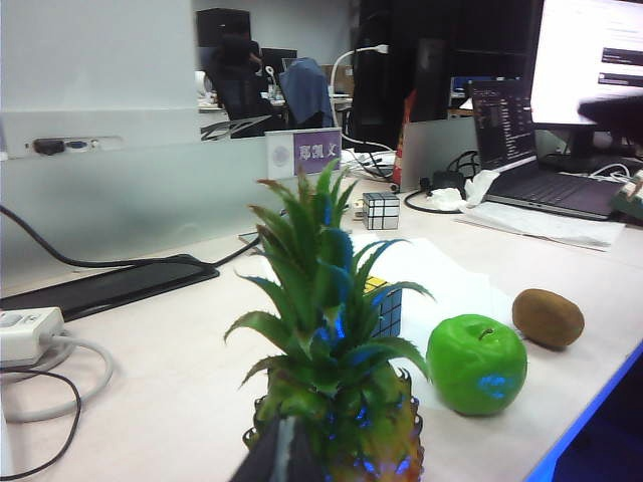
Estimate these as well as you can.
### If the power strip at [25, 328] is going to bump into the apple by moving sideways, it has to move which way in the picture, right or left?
right

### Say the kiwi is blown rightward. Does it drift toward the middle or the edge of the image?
the edge

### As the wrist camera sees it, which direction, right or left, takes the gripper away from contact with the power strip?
right

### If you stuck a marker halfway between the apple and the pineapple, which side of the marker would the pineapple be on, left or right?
left

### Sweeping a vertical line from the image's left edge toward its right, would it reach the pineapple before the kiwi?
yes

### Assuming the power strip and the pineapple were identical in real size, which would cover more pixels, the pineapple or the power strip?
the pineapple

